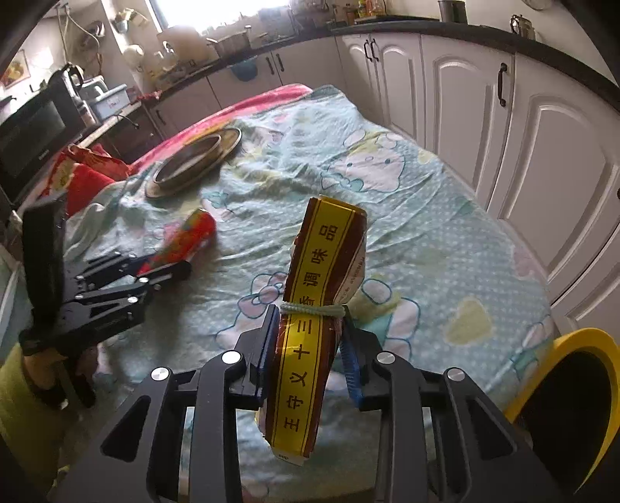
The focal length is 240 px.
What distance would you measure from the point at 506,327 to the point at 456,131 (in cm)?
79.8

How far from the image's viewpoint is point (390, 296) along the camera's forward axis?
0.149 m

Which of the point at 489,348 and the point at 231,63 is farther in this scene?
the point at 231,63

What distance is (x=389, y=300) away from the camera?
14.7 cm

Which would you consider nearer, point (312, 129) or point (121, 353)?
point (121, 353)

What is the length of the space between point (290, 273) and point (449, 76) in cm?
84.2

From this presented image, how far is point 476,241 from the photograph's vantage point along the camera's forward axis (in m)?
0.153

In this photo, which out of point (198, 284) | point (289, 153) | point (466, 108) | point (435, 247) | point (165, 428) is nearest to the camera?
point (165, 428)

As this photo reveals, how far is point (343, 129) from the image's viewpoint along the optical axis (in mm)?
292

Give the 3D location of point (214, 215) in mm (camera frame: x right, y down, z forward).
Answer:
(-103, -43, 248)

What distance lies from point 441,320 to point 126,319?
208 millimetres

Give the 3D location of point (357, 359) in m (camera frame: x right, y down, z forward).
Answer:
(0.018, 0.039, 0.080)

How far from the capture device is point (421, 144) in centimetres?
89.8

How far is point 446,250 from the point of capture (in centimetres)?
15.7

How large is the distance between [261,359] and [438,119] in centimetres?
96.1

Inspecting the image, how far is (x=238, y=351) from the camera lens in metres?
0.086

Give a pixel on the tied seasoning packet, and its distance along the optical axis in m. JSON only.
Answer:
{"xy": [317, 310], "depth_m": 0.104}

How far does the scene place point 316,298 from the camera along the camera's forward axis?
106 millimetres
